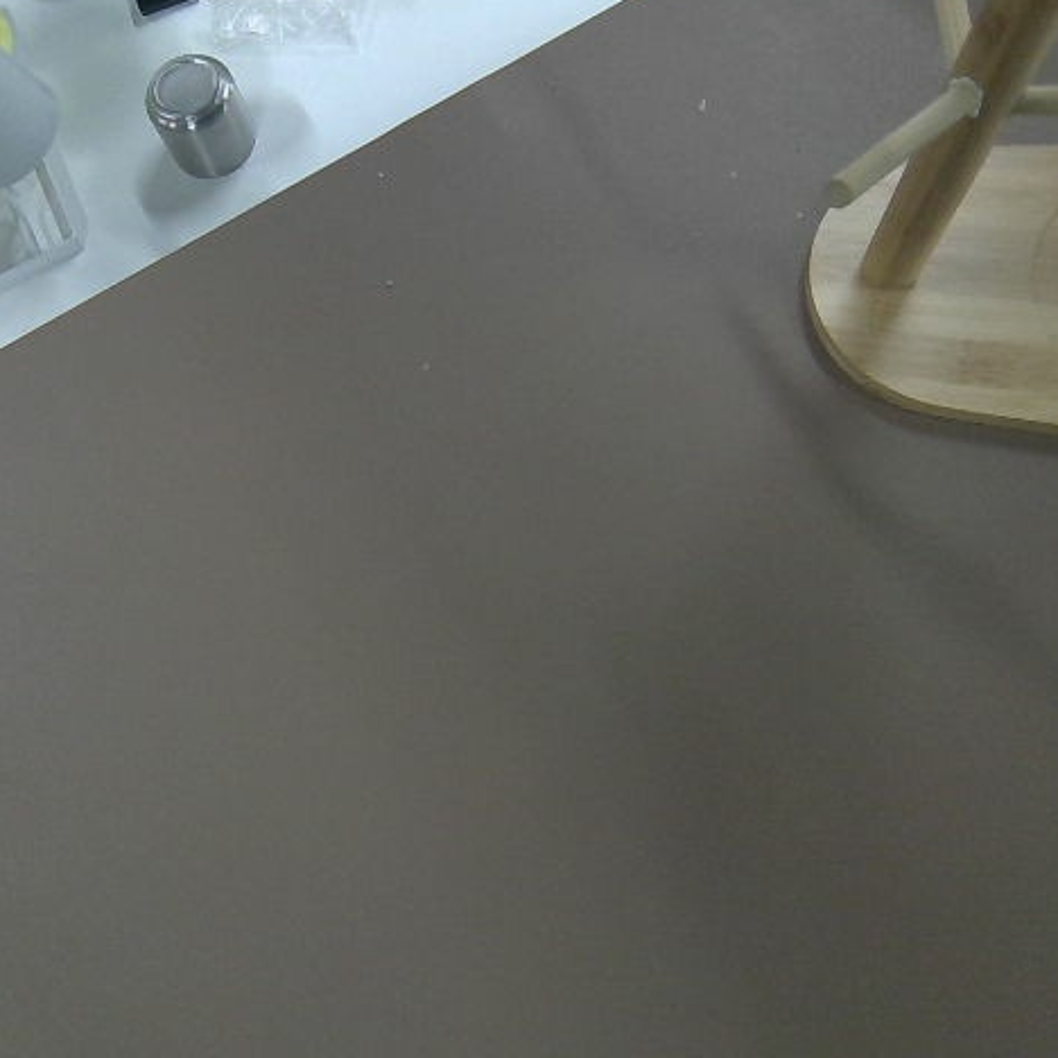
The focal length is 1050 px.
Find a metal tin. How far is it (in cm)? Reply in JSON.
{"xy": [197, 109], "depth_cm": 63.0}
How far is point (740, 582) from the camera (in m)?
0.447
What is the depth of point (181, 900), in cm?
44.8
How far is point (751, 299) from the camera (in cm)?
48.3
